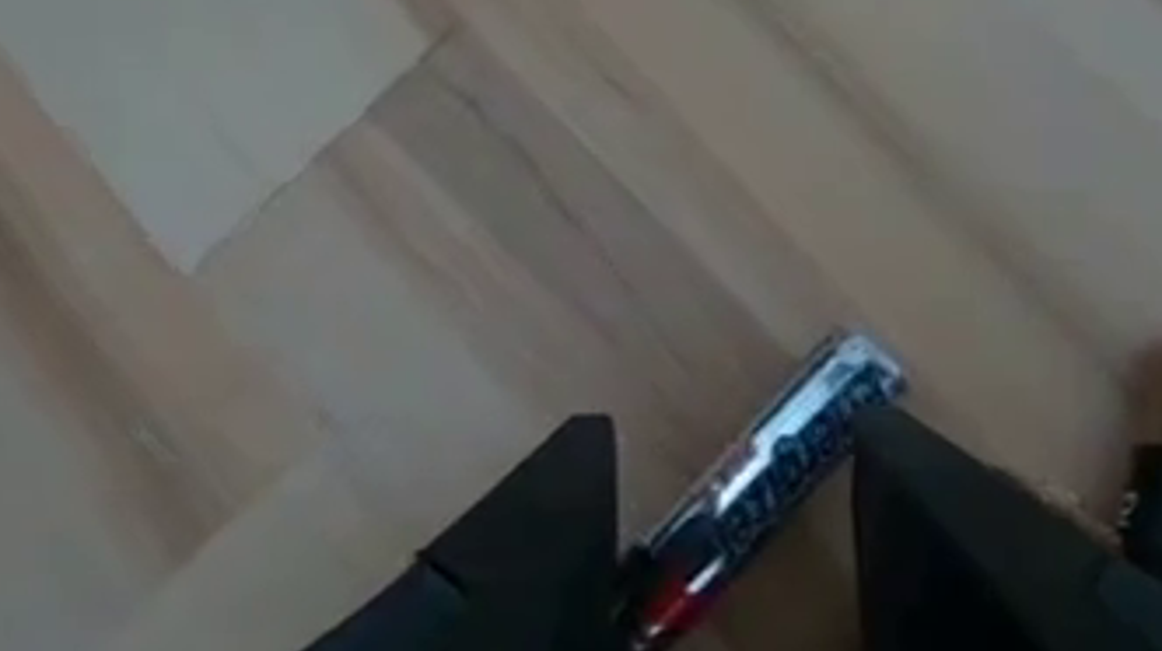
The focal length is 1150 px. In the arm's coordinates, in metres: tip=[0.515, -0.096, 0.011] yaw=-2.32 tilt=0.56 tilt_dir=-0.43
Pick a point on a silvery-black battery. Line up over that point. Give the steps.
Silvery-black battery: pixel (768, 474)
Going straight down, the gripper lands at: (723, 453)
Gap right in the picture ≈ 0.004 m
Gap up in the picture ≈ -0.002 m
Picture right, in the arm's axes = (cos(yaw), sin(yaw)) = (cos(-2.32), sin(-2.32)) = (-0.681, -0.732)
Picture up, in the arm's axes = (-sin(yaw), cos(yaw)) = (0.732, -0.681)
Move = gap right × picture right + gap up × picture up = 0.004 × (-0.681, -0.732) + (-0.002) × (0.732, -0.681) = (-0.004, -0.002) m
Goal = tip + move = (0.515, -0.096) + (-0.004, -0.002) = (0.511, -0.098) m
Distance to move = √((-0.004)² + (-0.002)²) = 0.004 m
Lined up already (within 0.02 m)? 0.004 < 0.02, so yes
